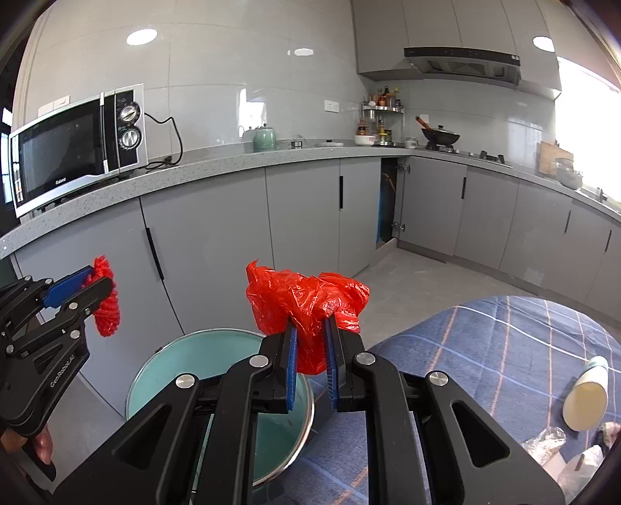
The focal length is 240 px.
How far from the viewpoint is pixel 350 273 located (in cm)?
134.0

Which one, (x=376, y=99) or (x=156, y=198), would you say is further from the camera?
(x=376, y=99)

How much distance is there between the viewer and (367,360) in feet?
0.23

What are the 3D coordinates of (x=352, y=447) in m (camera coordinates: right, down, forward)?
(0.036, 0.155, 0.145)

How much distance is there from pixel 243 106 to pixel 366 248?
43.41 inches

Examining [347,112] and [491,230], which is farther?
[347,112]

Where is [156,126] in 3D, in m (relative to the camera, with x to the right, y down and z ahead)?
(-0.709, -0.603, 0.843)

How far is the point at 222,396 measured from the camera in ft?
0.18

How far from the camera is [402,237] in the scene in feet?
5.80

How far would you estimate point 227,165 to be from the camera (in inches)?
23.40

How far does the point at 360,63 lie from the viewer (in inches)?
62.67

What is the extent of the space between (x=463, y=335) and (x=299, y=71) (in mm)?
1721

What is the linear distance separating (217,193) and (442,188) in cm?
144.9

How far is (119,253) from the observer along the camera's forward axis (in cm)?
45.8

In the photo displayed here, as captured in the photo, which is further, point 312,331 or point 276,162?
point 276,162

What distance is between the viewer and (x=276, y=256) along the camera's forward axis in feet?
2.86

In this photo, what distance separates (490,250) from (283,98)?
172.0cm

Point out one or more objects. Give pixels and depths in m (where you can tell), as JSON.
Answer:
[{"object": "crumpled red plastic bag", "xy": [303, 299], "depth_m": 0.106}, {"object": "red net", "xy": [107, 311]}, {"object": "microwave", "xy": [78, 144]}, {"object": "bin", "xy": [183, 357], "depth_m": 0.283}, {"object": "pale yellow bottle", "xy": [586, 400]}, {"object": "blue plaid cloth", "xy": [485, 350], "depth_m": 0.216}]
